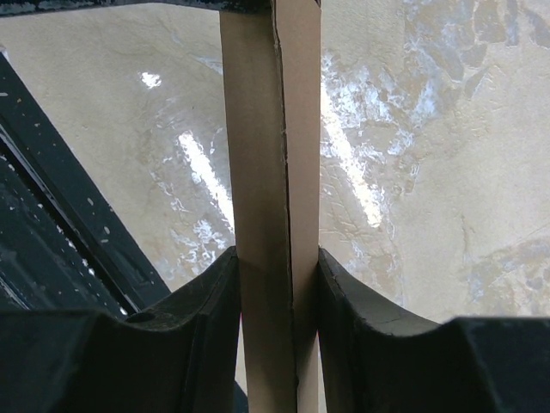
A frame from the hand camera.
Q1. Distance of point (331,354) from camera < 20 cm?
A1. yes

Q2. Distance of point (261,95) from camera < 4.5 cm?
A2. no

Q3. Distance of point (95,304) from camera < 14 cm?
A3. no

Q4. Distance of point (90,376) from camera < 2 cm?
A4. no

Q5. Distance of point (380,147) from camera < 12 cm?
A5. no

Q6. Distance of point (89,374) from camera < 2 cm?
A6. no

